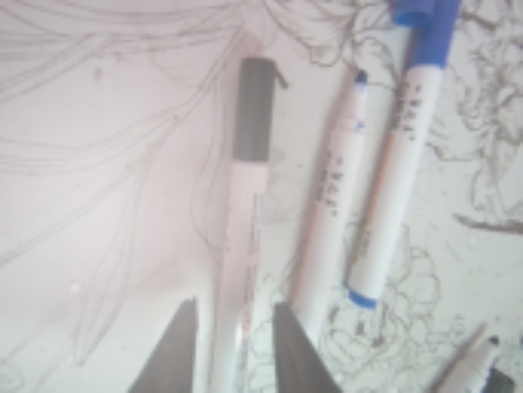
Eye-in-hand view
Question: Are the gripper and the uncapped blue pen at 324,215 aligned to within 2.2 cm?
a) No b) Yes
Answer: a) No

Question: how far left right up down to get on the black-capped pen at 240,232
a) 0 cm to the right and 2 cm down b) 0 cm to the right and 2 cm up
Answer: b) 0 cm to the right and 2 cm up

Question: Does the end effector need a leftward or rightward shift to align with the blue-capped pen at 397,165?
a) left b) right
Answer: b) right

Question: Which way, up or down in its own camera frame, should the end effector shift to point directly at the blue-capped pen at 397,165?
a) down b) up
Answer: b) up

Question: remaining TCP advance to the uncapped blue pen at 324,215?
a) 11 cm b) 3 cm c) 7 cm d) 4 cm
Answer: b) 3 cm

